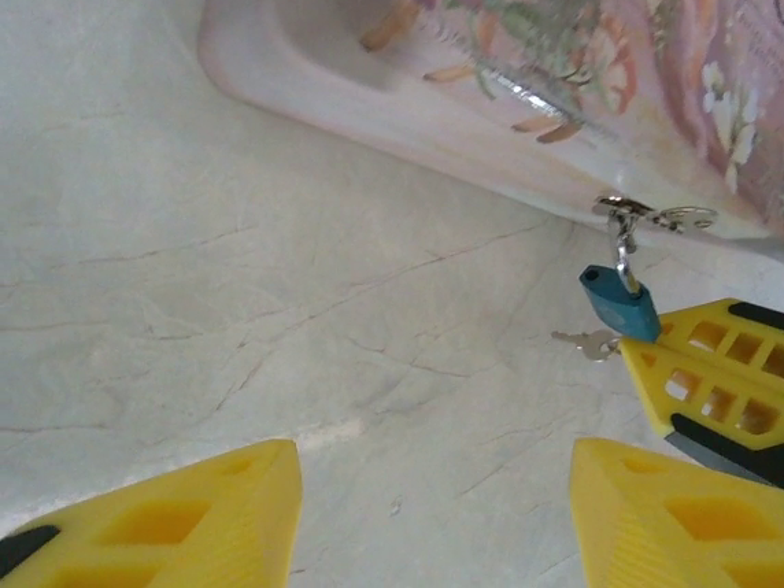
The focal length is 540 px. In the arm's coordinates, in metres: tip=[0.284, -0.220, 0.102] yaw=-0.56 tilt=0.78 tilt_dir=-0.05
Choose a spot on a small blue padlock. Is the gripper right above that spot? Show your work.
Small blue padlock: at (625, 310)
Going straight down, the gripper lands at: (244, 362)
Offset right in the picture ≈ 0.105 m
Offset up in the picture ≈ 0.011 m
Picture right, in the arm's axes = (cos(yaw), sin(yaw)) = (cos(-0.56), sin(-0.56)) = (0.847, -0.531)
Picture up, in the arm's axes = (-sin(yaw), cos(yaw)) = (0.531, 0.847)
Move = offset right · picture right + offset up · picture up = 0.105 · (0.847, -0.531) + 0.011 · (0.531, 0.847) = (0.095, -0.046) m
New position = tip + move = (0.284, -0.220) + (0.095, -0.046) = (0.379, -0.266) m
Distance to move = √(0.095² + (-0.046)²) = 0.106 m
Lined up (within 0.02 m)? 0.106 ≥ 0.02, so no
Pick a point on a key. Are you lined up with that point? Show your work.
Key: at (598, 344)
Going straight down, the gripper lands at: (244, 362)
Offset right in the picture ≈ 0.132 m
Offset up in the picture ≈ -0.011 m (as if seen from straight overhead; perspective puts the point's pixel above the landing spot)
Picture right, in the arm's axes = (cos(yaw), sin(yaw)) = (cos(-0.56), sin(-0.56)) = (0.847, -0.531)
Picture up, in the arm's axes = (-sin(yaw), cos(yaw)) = (0.531, 0.847)
Move = offset right · picture right + offset up · picture up = 0.132 · (0.847, -0.531) + (-0.011) · (0.531, 0.847) = (0.106, -0.079) m
New position = tip + move = (0.284, -0.220) + (0.106, -0.079) = (0.390, -0.299) m
Distance to move = √(0.106² + (-0.079)²) = 0.132 m
Lined up (within 0.02 m)? 0.132 ≥ 0.02, so no
